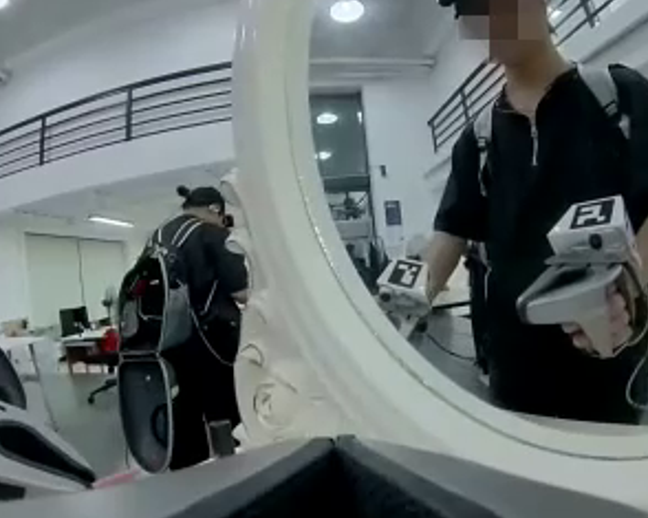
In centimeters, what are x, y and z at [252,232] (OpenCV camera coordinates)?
(-6.6, -2.5, 30.5)

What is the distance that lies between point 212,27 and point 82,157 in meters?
2.38

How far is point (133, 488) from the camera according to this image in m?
0.06

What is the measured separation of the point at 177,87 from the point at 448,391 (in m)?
4.55

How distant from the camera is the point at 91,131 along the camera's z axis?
380.0cm

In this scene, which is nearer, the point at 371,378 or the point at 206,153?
the point at 371,378

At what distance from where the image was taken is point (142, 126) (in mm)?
3771

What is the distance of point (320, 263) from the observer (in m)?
0.28

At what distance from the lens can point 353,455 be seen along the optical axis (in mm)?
87

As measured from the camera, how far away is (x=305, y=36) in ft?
1.06

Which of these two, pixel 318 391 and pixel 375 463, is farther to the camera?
pixel 318 391

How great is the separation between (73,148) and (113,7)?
6.672ft

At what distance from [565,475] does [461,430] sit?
68 mm

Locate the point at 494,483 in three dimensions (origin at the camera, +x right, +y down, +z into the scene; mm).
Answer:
(40, 52, 63)

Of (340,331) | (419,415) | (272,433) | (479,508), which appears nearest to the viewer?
(479,508)

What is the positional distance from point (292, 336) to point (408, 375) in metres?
0.10

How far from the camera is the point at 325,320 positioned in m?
0.25

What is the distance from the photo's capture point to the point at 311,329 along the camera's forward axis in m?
0.26

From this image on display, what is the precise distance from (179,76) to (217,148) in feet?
3.76

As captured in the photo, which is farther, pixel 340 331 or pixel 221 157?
pixel 221 157

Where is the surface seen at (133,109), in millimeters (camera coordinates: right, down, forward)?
(-2426, -1927, 3762)

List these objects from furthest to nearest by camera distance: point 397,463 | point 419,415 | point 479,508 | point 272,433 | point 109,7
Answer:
1. point 109,7
2. point 272,433
3. point 419,415
4. point 397,463
5. point 479,508

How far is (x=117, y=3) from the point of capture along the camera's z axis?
3.53 metres
